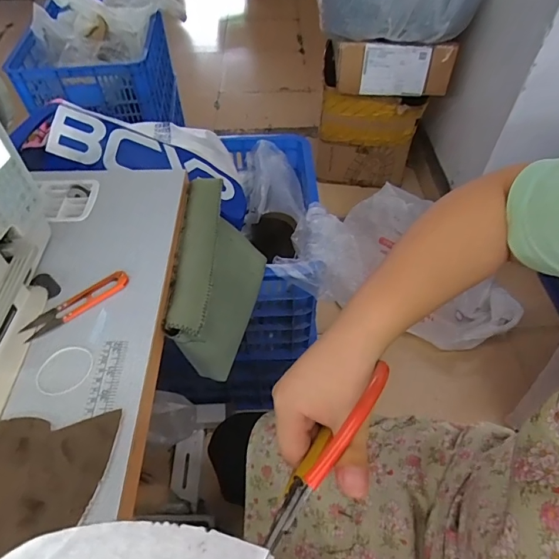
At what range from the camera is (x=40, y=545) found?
0.208 meters

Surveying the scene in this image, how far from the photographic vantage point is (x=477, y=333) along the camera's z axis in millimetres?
1167

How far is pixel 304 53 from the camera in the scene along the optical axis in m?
2.597

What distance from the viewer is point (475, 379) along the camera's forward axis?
1294 mm

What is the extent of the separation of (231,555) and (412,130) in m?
1.646

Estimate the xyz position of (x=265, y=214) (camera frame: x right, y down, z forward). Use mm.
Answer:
(-30, -140, 884)

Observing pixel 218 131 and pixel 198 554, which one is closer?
pixel 198 554

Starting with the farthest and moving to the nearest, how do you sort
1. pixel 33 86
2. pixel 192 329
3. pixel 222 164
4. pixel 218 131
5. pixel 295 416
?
1. pixel 218 131
2. pixel 33 86
3. pixel 222 164
4. pixel 192 329
5. pixel 295 416

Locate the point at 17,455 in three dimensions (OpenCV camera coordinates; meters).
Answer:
(-0.221, 0.149, 0.346)

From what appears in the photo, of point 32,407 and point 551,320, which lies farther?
point 551,320

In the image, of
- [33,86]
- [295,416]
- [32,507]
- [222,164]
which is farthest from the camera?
[33,86]

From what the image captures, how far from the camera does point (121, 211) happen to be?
1.840ft

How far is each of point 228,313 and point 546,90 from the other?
1107 mm

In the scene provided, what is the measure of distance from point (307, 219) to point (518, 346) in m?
0.967

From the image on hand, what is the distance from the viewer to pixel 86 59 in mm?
1214

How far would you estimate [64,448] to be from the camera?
34.9 cm

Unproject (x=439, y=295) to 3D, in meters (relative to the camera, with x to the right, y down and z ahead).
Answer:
(0.135, 0.013, 0.345)

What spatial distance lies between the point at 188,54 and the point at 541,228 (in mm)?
2299

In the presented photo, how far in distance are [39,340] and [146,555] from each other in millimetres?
284

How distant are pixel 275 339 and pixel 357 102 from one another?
1009mm

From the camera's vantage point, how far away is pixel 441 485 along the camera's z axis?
46.5 cm

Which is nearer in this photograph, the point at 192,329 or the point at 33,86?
the point at 192,329

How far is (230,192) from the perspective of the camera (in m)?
0.764
